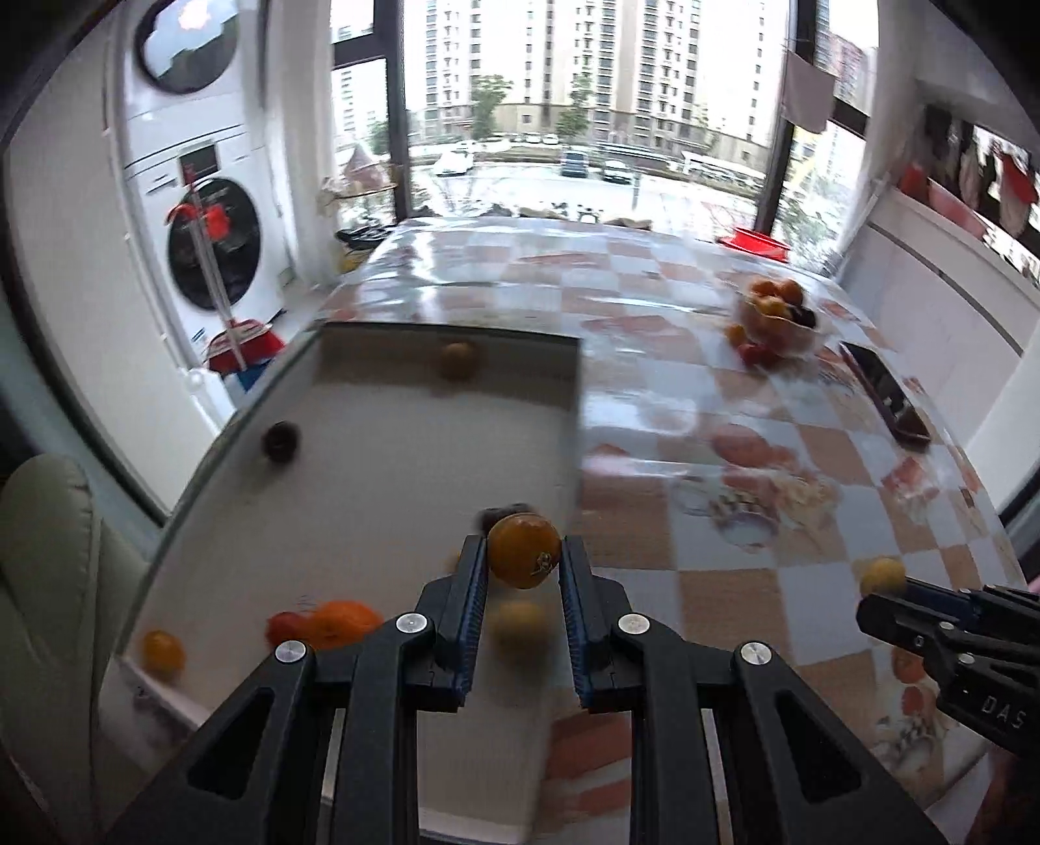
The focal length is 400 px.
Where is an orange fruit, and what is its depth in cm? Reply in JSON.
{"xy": [524, 550], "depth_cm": 11.0}
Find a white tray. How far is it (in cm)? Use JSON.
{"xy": [364, 468], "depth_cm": 22.9}
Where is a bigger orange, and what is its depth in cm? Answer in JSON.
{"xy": [343, 623], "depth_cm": 13.2}
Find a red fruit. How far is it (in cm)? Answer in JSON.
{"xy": [283, 628], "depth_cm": 13.8}
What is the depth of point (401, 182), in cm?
147.0
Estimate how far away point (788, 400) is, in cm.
29.4
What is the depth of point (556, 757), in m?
0.130
